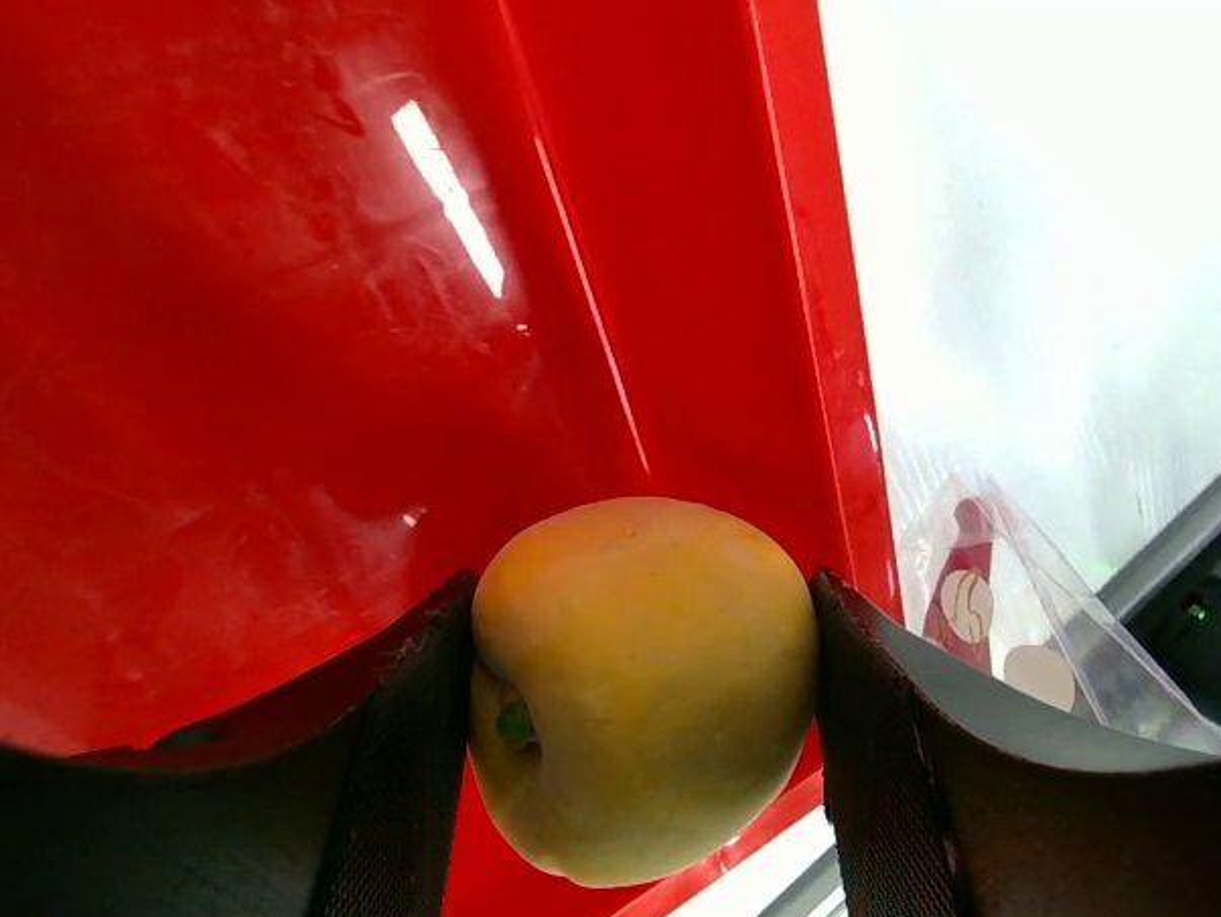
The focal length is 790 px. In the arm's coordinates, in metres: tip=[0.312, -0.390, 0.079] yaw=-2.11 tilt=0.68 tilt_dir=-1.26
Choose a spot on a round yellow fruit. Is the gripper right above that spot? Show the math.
Round yellow fruit: at (645, 623)
Where the gripper would land: (645, 580)
Error right in the picture ~ -0.016 m
Error up in the picture ~ 0.011 m (as if seen from straight overhead; perspective puts the point's pixel below the landing spot)
Picture right, in the arm's axes = (cos(yaw), sin(yaw)) = (cos(-2.11), sin(-2.11)) = (-0.513, -0.858)
Picture up, in the arm's axes = (-sin(yaw), cos(yaw)) = (0.858, -0.513)
Move = error right * picture right + error up * picture up = -0.016 * (-0.513, -0.858) + 0.011 * (0.858, -0.513) = (0.018, 0.008) m
Goal = tip + move = (0.312, -0.390) + (0.018, 0.008) = (0.330, -0.382) m
Distance to move = sqrt(0.018**2 + 0.008**2) = 0.01970 m
Lined up (within 0.02 m)? 0.01970 < 0.02, so yes
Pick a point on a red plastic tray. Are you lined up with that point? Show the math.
Red plastic tray: at (380, 283)
Where the gripper would land: (645, 580)
Error right in the picture ~ -0.031 m
Error up in the picture ~ 0.050 m
Picture right, in the arm's axes = (cos(yaw), sin(yaw)) = (cos(-2.11), sin(-2.11)) = (-0.513, -0.858)
Picture up, in the arm's axes = (-sin(yaw), cos(yaw)) = (0.858, -0.513)
Move = error right * picture right + error up * picture up = -0.031 * (-0.513, -0.858) + 0.050 * (0.858, -0.513) = (0.059, 0.001) m
Goal = tip + move = (0.312, -0.390) + (0.059, 0.001) = (0.371, -0.389) m
Distance to move = sqrt(0.059**2 + 0.001**2) = 0.059 m
Lined up (within 0.02 m)? 0.059 >= 0.02, so no
